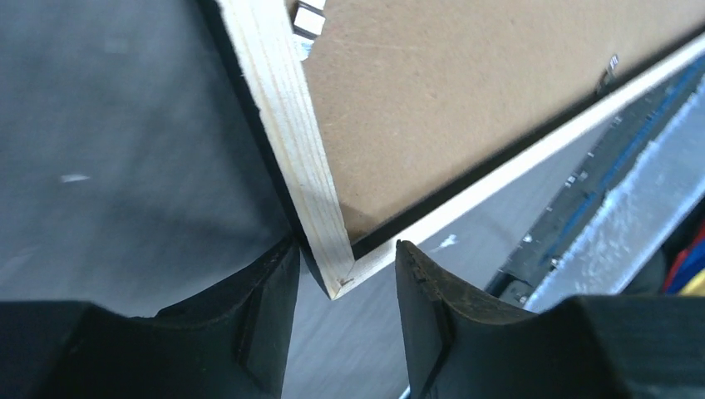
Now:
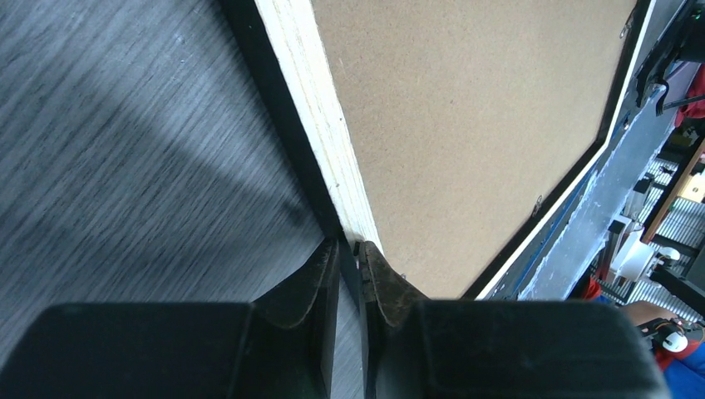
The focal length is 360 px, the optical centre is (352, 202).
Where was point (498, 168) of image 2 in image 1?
out of view
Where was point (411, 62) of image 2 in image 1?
out of view
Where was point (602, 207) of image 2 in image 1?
out of view
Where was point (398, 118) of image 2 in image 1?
out of view
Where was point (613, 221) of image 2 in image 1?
out of view
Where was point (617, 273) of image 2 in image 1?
out of view
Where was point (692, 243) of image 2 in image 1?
out of view
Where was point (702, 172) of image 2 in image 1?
out of view
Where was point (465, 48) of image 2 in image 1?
out of view
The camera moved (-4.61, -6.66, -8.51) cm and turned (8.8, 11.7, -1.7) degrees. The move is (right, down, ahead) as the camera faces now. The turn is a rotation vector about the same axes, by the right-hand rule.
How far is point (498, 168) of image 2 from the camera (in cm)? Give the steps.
Match in image 1: out of view, so can't triangulate
Estimated depth ≈ 23.2 cm
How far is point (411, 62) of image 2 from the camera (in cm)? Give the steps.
Match in image 1: out of view, so can't triangulate
Estimated depth ≈ 13.8 cm
